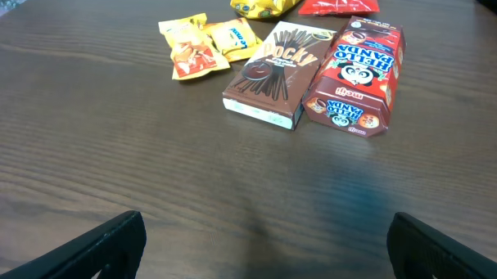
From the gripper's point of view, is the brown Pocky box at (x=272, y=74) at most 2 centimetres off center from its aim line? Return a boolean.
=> true
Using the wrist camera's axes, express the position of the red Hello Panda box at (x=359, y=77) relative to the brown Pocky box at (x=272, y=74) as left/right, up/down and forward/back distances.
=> 8.0 centimetres right, 0.9 centimetres down, 3.0 centimetres back
